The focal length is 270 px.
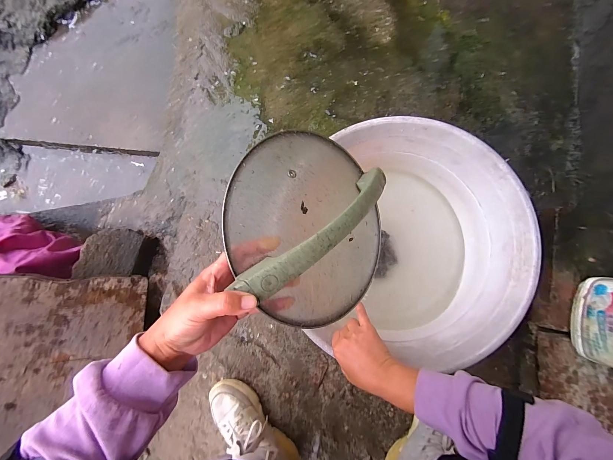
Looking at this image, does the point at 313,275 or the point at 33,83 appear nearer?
the point at 313,275

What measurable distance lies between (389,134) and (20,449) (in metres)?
0.610

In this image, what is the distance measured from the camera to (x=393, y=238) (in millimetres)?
652

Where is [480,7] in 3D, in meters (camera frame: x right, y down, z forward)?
(0.417, -0.534, 0.652)

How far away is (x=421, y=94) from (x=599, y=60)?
1.173 ft

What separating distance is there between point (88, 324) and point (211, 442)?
0.383 metres

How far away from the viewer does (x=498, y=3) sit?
25.43 inches

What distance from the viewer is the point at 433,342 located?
1.645ft

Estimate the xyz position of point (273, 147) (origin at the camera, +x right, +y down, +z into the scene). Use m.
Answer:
(-0.039, -0.096, 0.315)

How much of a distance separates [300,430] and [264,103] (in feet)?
2.550

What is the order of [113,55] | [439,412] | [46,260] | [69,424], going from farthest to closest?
[113,55], [46,260], [439,412], [69,424]

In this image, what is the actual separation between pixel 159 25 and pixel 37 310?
847 mm

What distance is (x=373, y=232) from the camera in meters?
0.400

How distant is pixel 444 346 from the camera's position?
18.98 inches

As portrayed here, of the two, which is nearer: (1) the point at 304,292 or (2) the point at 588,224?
(1) the point at 304,292

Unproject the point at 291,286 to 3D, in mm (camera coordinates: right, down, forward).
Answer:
(-17, 63, 307)

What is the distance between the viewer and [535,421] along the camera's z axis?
11.16 inches

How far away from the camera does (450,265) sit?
1.985ft

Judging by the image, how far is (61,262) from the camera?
23.91 inches

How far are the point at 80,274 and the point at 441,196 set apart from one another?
84.5 cm

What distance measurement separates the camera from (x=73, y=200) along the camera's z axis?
0.885 m

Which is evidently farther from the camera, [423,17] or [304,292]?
[423,17]

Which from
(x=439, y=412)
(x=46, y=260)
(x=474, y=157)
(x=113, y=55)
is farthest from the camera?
(x=113, y=55)
